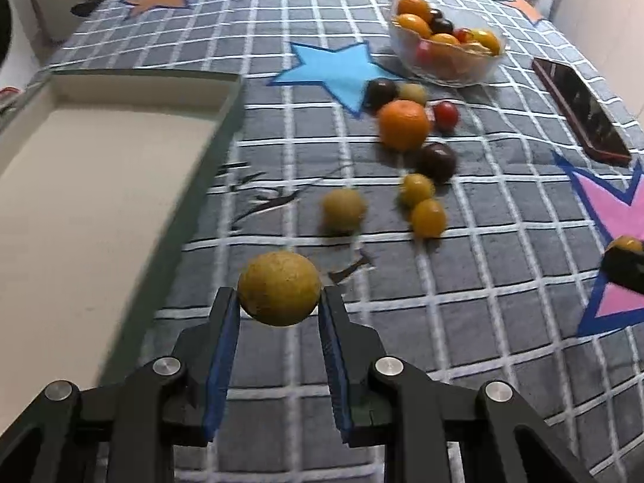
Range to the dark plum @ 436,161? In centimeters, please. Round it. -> 22cm
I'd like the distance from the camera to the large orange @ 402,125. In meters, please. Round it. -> 0.23m
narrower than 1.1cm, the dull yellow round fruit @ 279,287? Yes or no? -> no
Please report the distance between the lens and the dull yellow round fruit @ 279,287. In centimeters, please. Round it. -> 11cm
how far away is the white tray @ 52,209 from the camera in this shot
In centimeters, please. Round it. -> 23cm
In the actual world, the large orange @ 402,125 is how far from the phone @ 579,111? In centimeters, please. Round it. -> 24cm
